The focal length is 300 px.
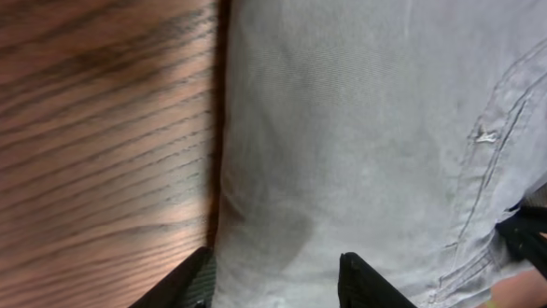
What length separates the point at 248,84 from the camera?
0.401 ft

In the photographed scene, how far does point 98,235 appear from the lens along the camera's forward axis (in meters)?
0.14

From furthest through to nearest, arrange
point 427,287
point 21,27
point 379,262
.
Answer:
point 427,287
point 379,262
point 21,27

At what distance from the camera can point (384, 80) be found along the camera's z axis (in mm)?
135

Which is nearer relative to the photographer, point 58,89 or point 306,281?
point 58,89

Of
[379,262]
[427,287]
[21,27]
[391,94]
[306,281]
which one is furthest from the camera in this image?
[427,287]

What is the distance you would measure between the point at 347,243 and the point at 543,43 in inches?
5.87

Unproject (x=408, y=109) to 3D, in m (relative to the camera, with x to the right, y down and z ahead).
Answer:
(0.067, -0.022, 0.148)

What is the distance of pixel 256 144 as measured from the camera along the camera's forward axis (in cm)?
13.4

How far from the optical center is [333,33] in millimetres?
117

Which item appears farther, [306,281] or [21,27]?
[306,281]

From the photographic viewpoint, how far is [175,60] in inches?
4.66

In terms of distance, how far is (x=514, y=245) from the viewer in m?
0.23

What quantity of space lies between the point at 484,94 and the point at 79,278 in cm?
23.4

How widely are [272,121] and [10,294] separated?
15.0 cm

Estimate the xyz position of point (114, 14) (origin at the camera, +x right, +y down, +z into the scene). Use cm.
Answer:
(-5.5, -4.8, 10.5)

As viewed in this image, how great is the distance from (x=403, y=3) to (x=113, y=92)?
0.398ft

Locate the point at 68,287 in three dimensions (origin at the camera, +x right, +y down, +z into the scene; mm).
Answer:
(-104, 68, 154)

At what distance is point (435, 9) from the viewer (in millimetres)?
126

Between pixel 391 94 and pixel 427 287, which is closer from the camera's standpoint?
pixel 391 94

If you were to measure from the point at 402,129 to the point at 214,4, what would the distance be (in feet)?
0.35

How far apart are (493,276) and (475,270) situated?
0.103ft

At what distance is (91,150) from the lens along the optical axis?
125mm
